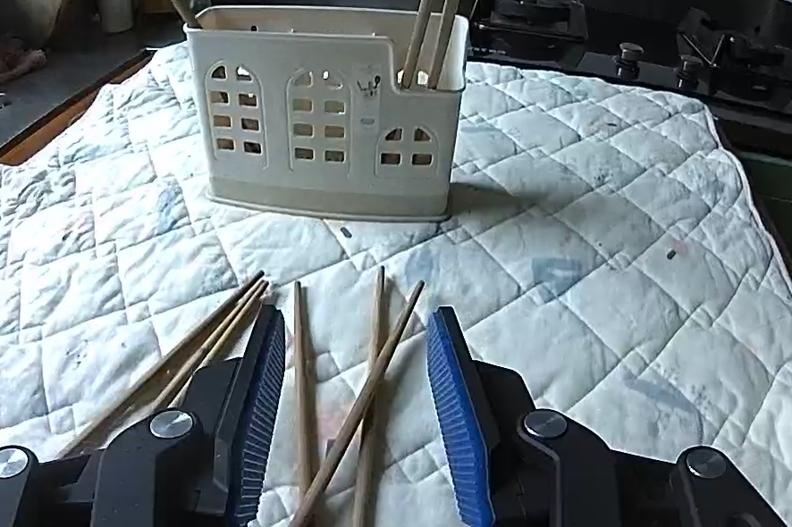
Of two statements, 'the quilted cloth @ 602,255 is left of the centre' and 'the quilted cloth @ 602,255 is right of the centre', which is true, the first or the second?

the second

Reading the photo left to right like a line of English text, do you come to the quilted cloth @ 602,255 before or after the photo's centre?

after

